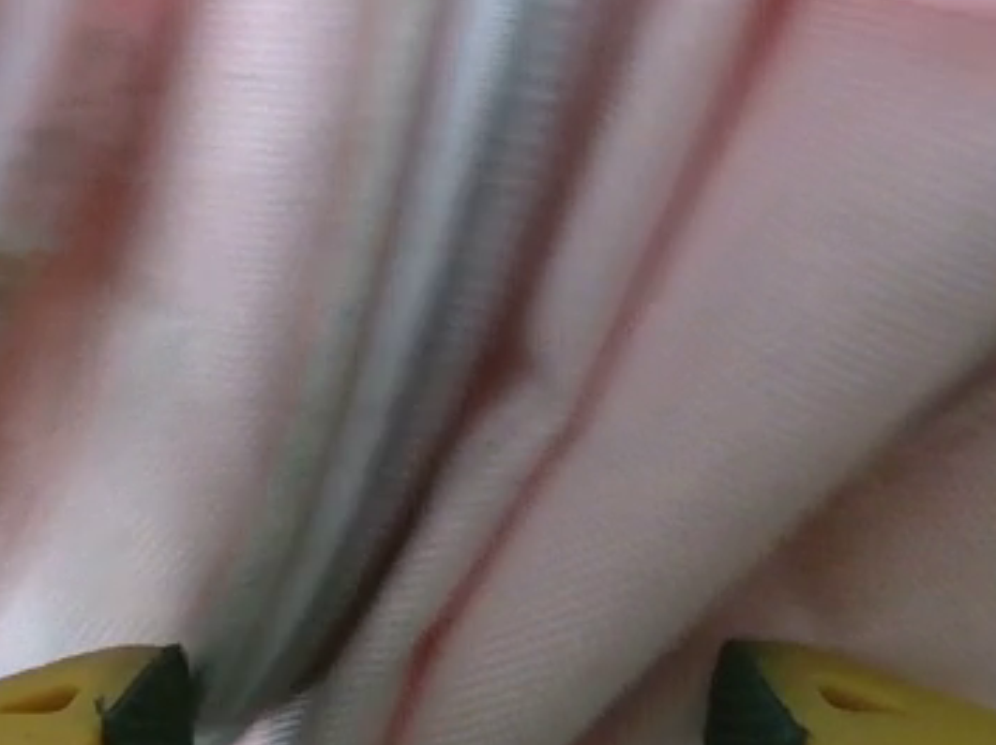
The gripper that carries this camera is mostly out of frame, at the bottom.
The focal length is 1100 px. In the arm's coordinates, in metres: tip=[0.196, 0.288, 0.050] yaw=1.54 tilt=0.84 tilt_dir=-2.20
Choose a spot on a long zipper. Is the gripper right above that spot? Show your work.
Long zipper: pixel (505, 108)
Going straight down, the gripper lands at: (464, 718)
Gap right in the picture ≈ 0.014 m
Gap up in the picture ≈ 0.049 m
Picture right, in the arm's axes = (cos(yaw), sin(yaw)) = (cos(1.54), sin(1.54)) = (0.031, 1.000)
Picture up, in the arm's axes = (-sin(yaw), cos(yaw)) = (-1.000, 0.031)
Move = gap right × picture right + gap up × picture up = 0.014 × (0.031, 1.000) + 0.049 × (-1.000, 0.031) = (-0.049, 0.016) m
Goal = tip + move = (0.196, 0.288) + (-0.049, 0.016) = (0.147, 0.304) m
Length of the move = √((-0.049)² + 0.016²) = 0.052 m
Lined up (within 0.02 m)? 0.052 ≥ 0.02, so no
